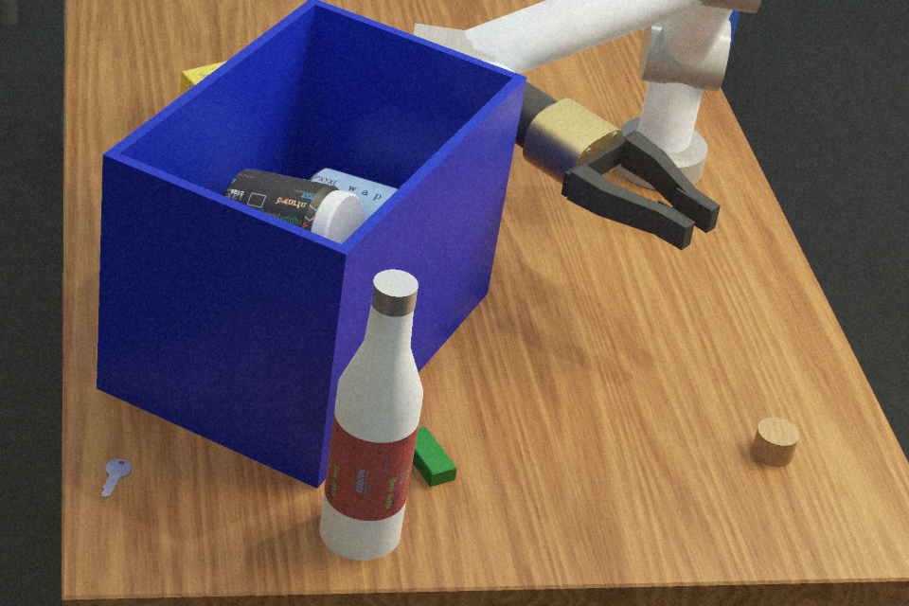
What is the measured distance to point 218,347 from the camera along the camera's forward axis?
1.406 m

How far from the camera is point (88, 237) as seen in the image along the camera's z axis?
164.6 cm

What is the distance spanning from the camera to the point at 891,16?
3.559 m

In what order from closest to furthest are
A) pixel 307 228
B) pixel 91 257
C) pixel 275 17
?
1. pixel 307 228
2. pixel 91 257
3. pixel 275 17

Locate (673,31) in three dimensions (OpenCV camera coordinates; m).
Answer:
(0.198, -0.245, 1.715)

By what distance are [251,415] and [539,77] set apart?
2.208 feet

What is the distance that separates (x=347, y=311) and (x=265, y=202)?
0.169 m

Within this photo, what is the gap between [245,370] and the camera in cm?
140.5

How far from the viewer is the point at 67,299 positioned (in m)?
1.574

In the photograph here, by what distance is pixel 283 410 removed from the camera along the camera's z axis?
1408mm

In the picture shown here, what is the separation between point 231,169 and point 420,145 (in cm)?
16.4

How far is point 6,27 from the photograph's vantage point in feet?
10.167

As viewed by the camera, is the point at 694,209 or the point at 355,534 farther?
the point at 694,209

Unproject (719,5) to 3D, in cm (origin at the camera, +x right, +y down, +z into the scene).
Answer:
(22.7, -25.5, 162.7)

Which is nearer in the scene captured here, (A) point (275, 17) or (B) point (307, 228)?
(B) point (307, 228)

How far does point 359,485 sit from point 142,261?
0.234 meters

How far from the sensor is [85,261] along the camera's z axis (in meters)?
1.618

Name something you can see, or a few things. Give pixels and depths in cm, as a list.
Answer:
- block [432, 459]: 145.5 cm
- key [115, 475]: 141.1 cm
